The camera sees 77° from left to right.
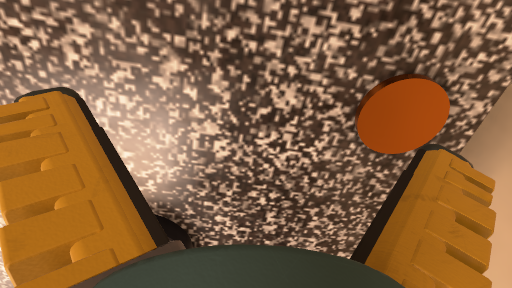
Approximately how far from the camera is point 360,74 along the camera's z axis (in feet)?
0.790

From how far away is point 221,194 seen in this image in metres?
0.318

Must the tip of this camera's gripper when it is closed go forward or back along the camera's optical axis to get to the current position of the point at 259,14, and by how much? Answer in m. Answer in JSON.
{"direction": "forward", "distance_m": 0.097}

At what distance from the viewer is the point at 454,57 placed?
0.764 feet

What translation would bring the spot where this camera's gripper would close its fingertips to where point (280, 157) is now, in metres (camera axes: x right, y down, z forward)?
(0.023, 0.009, 0.171)

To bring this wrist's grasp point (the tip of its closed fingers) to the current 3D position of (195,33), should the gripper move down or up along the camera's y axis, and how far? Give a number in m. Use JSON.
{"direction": "up", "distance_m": 0.079}

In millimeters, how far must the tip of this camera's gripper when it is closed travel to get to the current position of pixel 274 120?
150

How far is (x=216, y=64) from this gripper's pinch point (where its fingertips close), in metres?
0.135

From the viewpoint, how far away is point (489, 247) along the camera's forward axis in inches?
3.03

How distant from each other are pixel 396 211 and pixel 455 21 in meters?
0.193

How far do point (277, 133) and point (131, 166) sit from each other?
13.7 cm

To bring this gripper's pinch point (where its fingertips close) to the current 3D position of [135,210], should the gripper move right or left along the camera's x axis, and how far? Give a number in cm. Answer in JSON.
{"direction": "left", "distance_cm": 2.5}

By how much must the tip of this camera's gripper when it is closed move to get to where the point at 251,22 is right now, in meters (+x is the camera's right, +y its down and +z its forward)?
(-0.002, -0.084, 0.100)

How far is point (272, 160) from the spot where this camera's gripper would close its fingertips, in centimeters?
17.4

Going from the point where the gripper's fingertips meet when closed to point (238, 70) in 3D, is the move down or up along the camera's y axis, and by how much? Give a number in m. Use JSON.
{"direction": "up", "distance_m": 0.057}

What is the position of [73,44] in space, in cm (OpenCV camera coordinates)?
(-12.8, -7.0, 22.7)

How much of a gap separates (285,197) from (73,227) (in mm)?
269

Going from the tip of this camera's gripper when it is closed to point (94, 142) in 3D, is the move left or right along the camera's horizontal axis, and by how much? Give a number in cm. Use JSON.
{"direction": "left", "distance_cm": 4.1}

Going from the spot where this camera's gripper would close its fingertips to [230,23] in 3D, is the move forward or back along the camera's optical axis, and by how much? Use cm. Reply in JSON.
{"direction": "forward", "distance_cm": 10.0}

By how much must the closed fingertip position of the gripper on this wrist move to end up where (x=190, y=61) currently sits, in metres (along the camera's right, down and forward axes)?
(-0.046, -0.063, 0.116)
